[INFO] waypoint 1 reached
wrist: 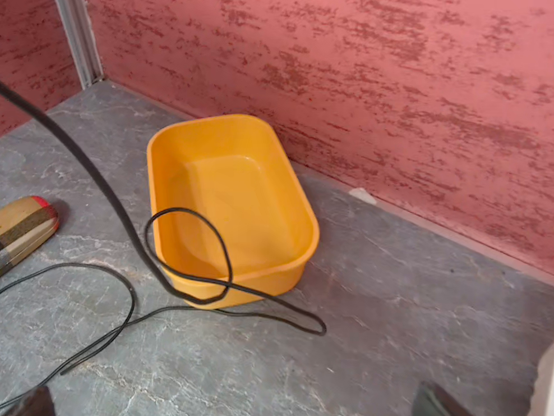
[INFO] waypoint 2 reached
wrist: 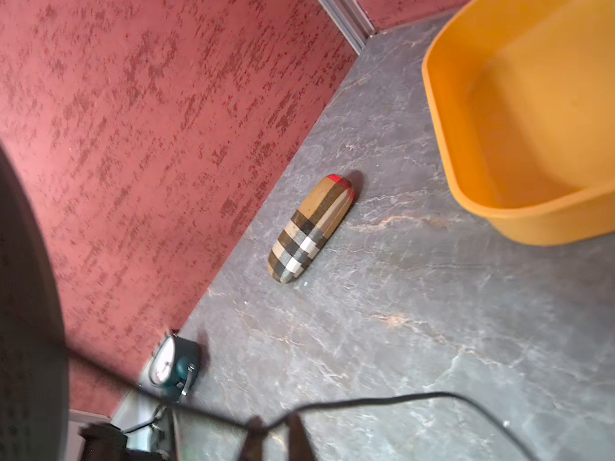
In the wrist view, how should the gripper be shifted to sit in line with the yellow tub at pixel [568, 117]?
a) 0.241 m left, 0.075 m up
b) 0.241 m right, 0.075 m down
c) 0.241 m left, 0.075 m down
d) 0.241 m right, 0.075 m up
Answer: d
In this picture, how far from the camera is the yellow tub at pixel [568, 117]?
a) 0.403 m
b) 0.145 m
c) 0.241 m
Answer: c
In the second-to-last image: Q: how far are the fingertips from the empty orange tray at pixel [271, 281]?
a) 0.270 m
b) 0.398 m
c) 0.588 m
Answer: a
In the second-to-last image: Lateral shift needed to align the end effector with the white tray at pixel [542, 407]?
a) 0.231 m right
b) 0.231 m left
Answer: a
